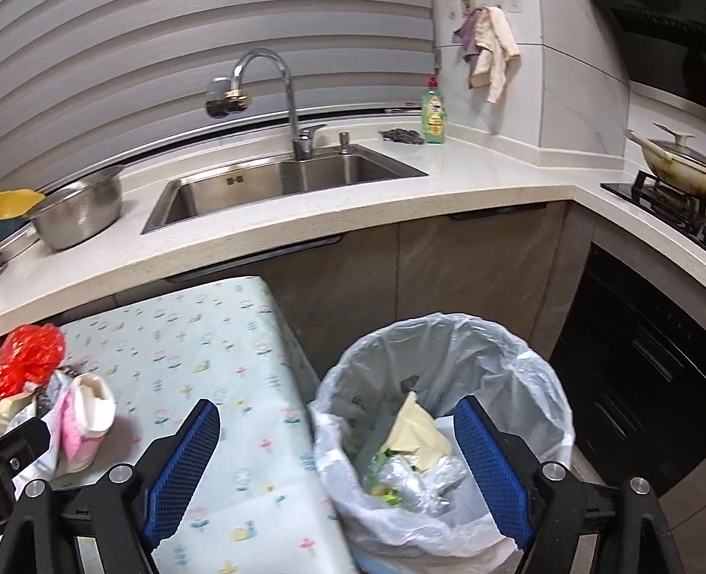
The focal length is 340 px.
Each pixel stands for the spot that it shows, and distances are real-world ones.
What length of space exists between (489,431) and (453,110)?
1.21 meters

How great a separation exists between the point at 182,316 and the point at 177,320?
10mm

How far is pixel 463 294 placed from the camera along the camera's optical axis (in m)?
0.75

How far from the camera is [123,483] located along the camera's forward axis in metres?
0.06

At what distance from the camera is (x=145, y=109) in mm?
774

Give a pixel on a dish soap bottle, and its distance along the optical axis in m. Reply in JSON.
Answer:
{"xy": [434, 116], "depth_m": 0.931}

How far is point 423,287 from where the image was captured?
68.8 centimetres

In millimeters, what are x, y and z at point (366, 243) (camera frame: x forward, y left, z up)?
(584, -24, 75)

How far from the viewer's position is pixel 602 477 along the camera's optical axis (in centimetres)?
70.6

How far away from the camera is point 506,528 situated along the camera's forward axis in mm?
64

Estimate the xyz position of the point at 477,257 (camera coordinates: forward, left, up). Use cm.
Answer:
(70.5, -27.2, 6.6)

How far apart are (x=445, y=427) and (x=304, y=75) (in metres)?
1.02

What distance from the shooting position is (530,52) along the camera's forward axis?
2.134 feet

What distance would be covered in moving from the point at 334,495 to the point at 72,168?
3.772 feet

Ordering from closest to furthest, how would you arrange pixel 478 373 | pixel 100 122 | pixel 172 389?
1. pixel 172 389
2. pixel 478 373
3. pixel 100 122

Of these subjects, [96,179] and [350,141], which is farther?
[350,141]

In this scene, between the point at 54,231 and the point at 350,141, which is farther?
the point at 350,141

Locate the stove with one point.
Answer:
(671, 204)

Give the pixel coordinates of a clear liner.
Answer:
(450, 341)

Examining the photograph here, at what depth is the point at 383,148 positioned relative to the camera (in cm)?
91.7
